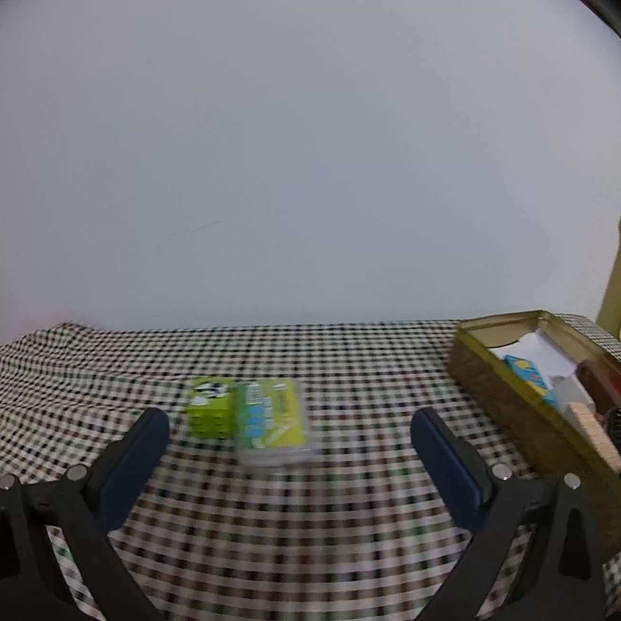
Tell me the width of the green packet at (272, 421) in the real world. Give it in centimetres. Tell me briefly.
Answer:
The width across the green packet at (272, 421) works out to 4.7 centimetres.
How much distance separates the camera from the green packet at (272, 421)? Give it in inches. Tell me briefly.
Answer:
The depth of the green packet at (272, 421) is 7.2 inches.
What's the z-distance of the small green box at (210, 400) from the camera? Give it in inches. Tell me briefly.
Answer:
Along the camera's viewing axis, the small green box at (210, 400) is 7.7 inches out.
